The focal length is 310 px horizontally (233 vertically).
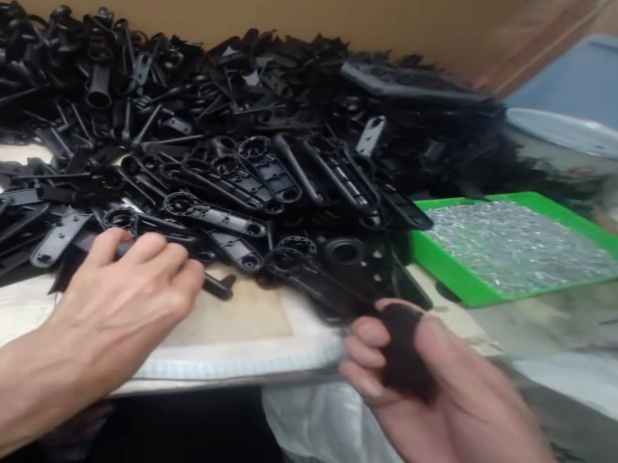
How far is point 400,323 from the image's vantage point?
0.245 meters

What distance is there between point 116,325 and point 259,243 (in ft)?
0.579

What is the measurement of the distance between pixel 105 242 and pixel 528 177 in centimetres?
61.7

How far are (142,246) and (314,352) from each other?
182mm

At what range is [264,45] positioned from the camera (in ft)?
1.718

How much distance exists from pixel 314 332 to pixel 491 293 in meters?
0.191

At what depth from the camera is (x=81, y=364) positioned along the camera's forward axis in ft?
0.396

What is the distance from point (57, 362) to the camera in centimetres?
11.5

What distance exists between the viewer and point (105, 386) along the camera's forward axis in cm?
13.0

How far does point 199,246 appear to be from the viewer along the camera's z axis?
27.3cm

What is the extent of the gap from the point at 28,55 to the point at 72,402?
0.439 metres

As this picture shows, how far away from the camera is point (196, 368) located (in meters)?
0.218

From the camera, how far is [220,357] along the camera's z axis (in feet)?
0.766

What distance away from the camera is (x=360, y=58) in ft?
1.884

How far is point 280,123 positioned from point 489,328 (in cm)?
34.0

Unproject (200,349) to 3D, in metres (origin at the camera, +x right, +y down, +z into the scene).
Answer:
(-0.076, 0.119, 0.229)

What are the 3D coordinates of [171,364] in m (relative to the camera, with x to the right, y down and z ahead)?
(-0.091, 0.127, 0.210)

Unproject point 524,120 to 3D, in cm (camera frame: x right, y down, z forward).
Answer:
(29.1, -22.6, 66.4)
